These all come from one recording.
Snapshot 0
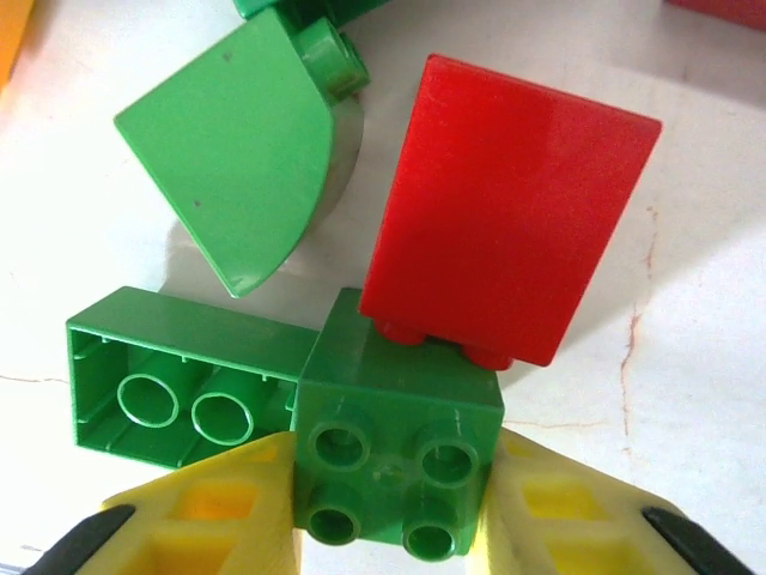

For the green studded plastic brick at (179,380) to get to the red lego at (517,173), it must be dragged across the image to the right.
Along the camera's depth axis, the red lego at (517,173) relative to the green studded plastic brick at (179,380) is closer.
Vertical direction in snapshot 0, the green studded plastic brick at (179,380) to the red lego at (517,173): up.
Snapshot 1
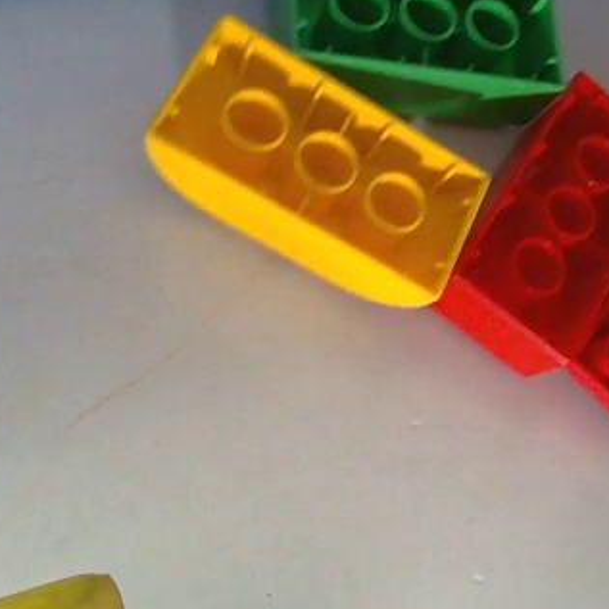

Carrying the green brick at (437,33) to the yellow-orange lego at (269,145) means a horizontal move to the left in the frame.
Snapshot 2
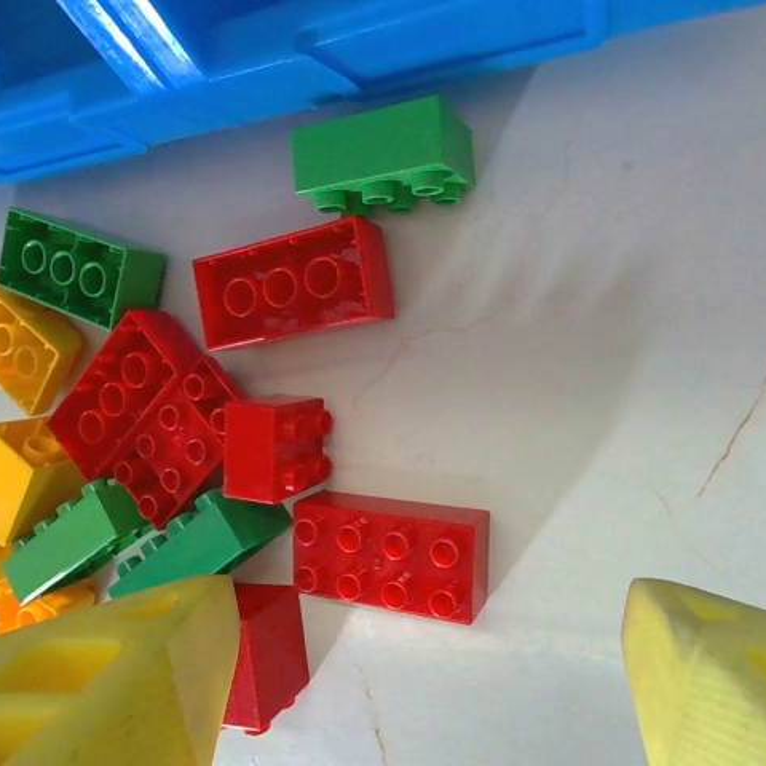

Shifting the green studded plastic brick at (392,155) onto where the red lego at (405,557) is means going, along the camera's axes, 0.4 centimeters to the right, 11.8 centimeters down and 1.9 centimeters forward.
